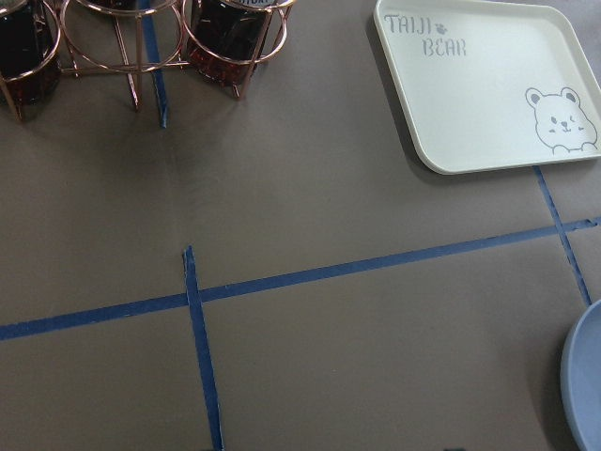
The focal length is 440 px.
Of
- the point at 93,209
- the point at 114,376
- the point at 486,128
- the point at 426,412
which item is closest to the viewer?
the point at 114,376

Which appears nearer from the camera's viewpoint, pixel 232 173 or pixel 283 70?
pixel 232 173

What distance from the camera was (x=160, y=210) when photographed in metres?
0.35

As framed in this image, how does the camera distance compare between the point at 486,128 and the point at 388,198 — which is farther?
the point at 486,128

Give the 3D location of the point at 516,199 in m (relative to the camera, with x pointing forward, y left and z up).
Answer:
(0.475, -0.234, 0.031)

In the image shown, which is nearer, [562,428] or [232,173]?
[232,173]

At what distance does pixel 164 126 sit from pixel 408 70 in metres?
0.27

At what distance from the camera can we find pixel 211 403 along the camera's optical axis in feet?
1.05

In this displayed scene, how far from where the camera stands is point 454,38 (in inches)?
20.36

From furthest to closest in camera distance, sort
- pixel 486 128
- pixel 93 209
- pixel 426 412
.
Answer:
pixel 486 128 → pixel 426 412 → pixel 93 209

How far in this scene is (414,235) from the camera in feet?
1.38

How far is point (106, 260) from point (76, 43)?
19.1 cm

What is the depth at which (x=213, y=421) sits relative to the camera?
0.32m

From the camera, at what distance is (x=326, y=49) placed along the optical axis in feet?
1.49

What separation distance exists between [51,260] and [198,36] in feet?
0.68

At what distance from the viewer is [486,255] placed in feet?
1.44

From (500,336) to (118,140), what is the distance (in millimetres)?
386

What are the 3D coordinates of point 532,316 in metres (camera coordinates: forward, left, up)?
(0.436, -0.232, -0.088)

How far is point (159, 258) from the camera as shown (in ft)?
1.11

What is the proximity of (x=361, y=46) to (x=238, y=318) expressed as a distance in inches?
12.45

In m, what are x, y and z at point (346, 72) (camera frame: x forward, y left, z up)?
(0.453, -0.048, 0.161)

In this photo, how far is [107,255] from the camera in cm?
32.7

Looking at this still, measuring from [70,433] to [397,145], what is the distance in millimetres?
369
